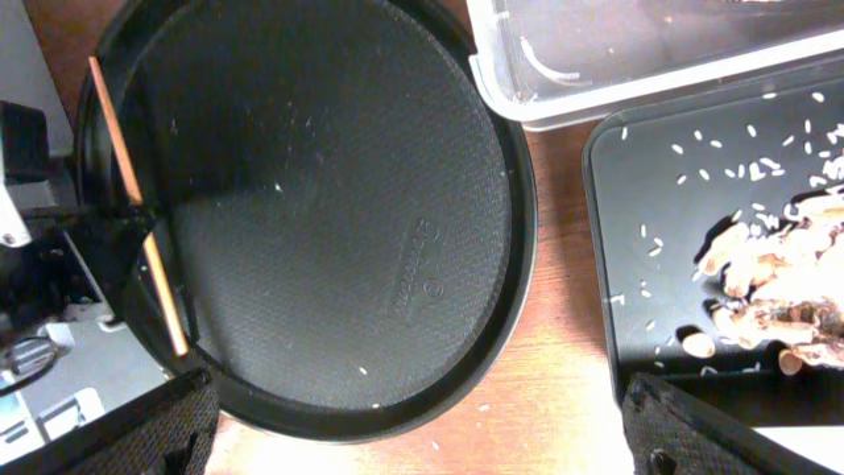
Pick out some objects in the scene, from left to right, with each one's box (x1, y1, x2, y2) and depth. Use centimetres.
- clear plastic container: [468, 0, 844, 131], 25.3 cm
- black rectangular tray: [583, 61, 844, 426], 25.3 cm

